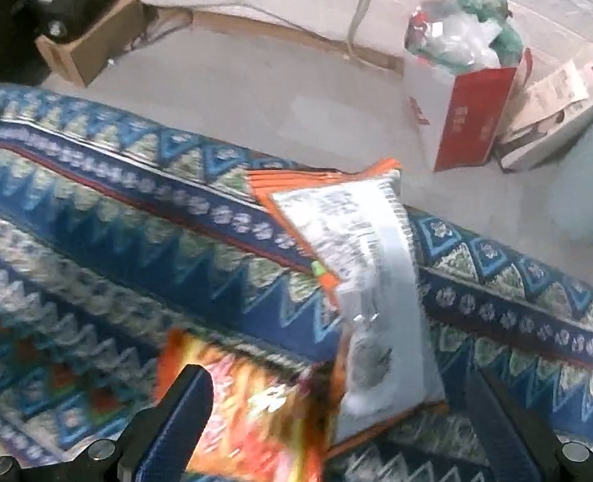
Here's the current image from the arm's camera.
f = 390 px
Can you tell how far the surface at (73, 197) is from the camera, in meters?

The camera is separated from the surface at (73, 197) by 0.25 meters.

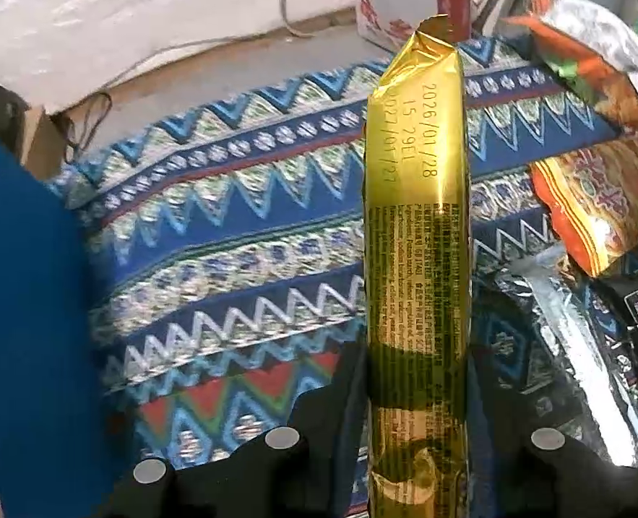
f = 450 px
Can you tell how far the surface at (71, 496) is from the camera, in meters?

The camera is separated from the surface at (71, 496) by 0.17 meters.

